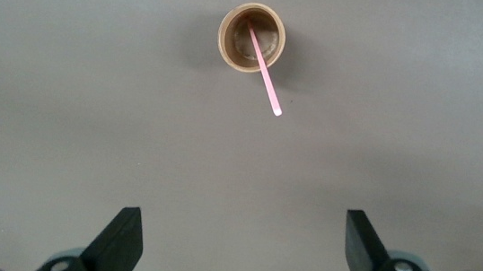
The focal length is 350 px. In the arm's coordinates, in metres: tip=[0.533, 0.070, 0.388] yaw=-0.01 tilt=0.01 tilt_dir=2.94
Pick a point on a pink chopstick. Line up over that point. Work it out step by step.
Pink chopstick: at (273, 98)
Going straight down, the gripper lands at: (264, 100)
Offset right in the picture ≈ 0.014 m
Offset up in the picture ≈ 0.028 m
Picture right, in the arm's axes = (cos(yaw), sin(yaw)) = (cos(-0.01), sin(-0.01)) = (1.000, -0.010)
Picture up, in the arm's axes = (-sin(yaw), cos(yaw)) = (0.010, 1.000)
Move = offset right * picture right + offset up * picture up = 0.014 * (1.000, -0.010) + 0.028 * (0.010, 1.000) = (0.014, 0.028) m
New position = tip + move = (0.533, 0.070) + (0.014, 0.028) = (0.547, 0.098) m
Length of the move = sqrt(0.014^2 + 0.028^2) = 0.031 m
Lined up before the move (within 0.02 m)? 0.031 >= 0.02, so no
